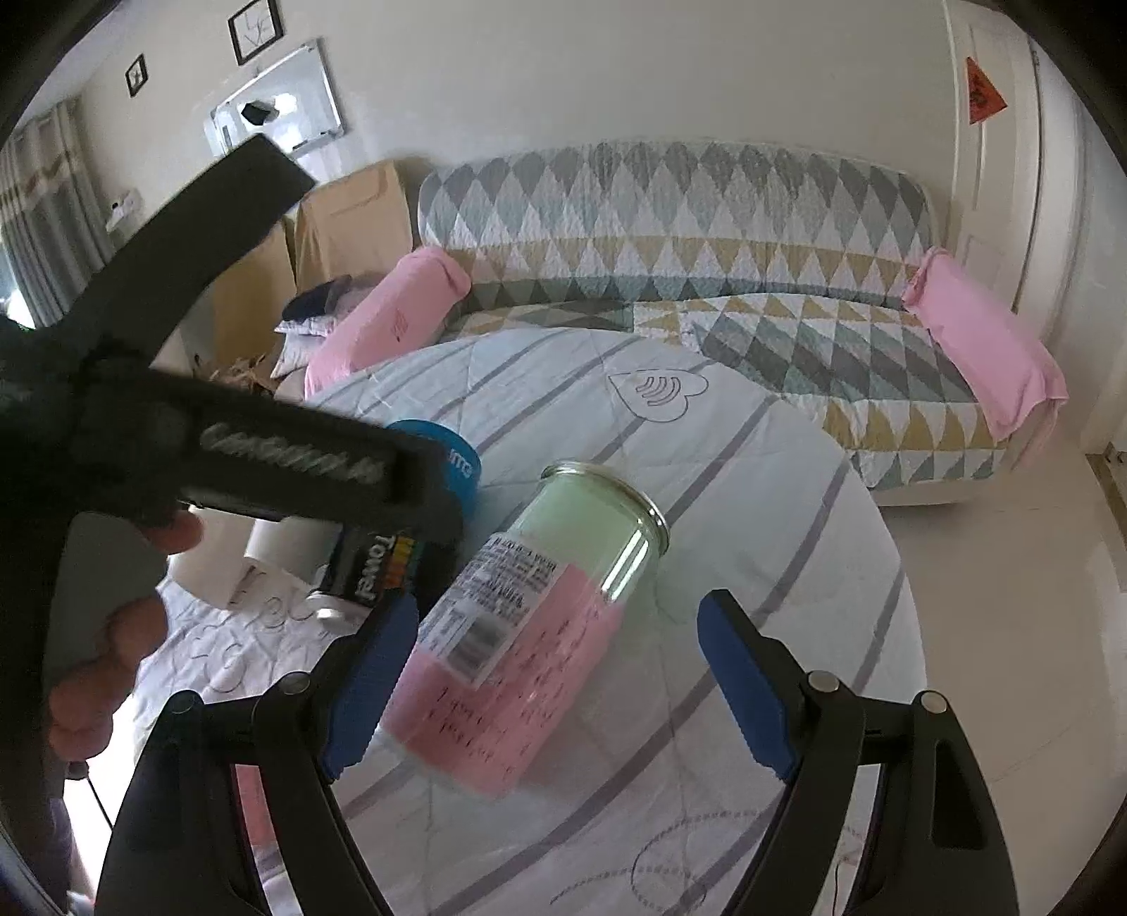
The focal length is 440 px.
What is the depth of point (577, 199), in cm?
98.4
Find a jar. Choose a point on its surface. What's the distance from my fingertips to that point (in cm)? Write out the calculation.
Where the fingertips would meet: pixel (559, 603), depth ~ 12.9 cm
Jar: pixel (522, 628), depth ~ 13.6 cm
Ahead = object depth - fingertip depth = 13.6 - 12.9 = 0.7 cm
Right of the fingertips ~ -1.2 cm
Down from the fingertips ~ 1.1 cm
Straight-line distance = sqrt(ahead**2 + right**2 + down**2) = sqrt(0.7**2 + (-1.2)**2 + 1.1**2) = 1.8 cm
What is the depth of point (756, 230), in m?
0.932
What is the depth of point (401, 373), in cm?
36.9
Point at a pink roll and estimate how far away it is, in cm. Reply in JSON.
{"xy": [401, 316], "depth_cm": 92.4}
